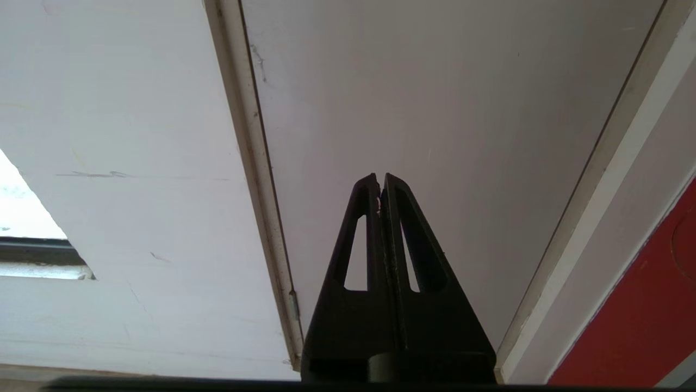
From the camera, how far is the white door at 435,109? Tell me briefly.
519 mm from the camera.
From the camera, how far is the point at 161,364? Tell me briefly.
1064 mm from the camera.
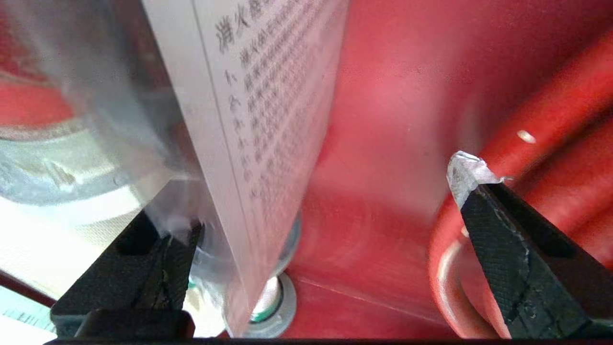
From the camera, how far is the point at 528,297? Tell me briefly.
77 mm from the camera.
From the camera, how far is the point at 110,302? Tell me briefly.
63 mm from the camera.
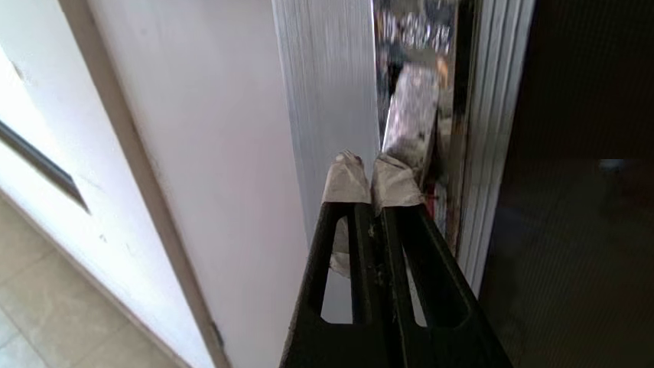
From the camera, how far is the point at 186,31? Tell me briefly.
529 mm from the camera.
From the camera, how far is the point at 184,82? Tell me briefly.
590 mm from the camera.
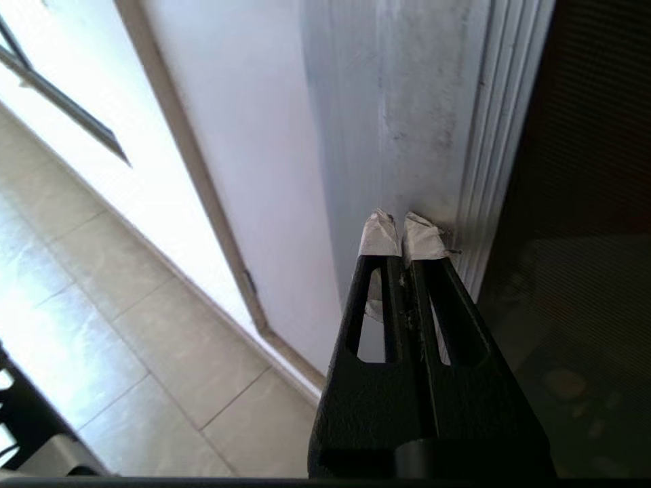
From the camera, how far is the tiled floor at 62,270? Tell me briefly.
1995 mm from the camera.
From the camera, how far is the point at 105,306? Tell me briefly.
1849 mm from the camera.
